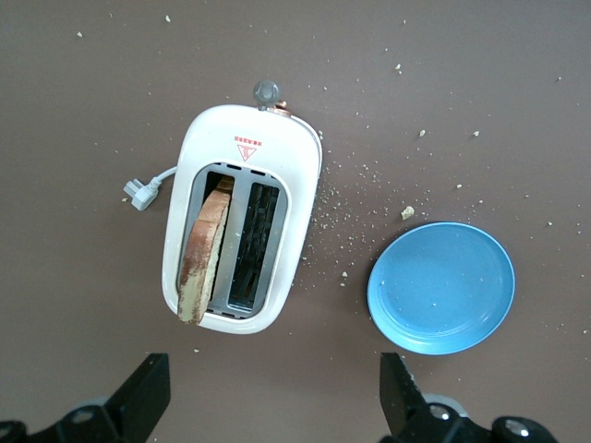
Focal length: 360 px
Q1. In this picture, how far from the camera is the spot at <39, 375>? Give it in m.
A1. ~0.579 m.

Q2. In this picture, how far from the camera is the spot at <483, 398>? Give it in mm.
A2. ~554 mm.

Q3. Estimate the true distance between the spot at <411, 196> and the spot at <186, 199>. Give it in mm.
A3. ~294 mm.

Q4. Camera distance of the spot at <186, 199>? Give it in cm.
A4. ~32.3 cm.

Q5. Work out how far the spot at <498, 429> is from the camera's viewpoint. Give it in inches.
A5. ~3.8 in.

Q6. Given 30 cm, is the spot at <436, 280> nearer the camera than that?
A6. No.

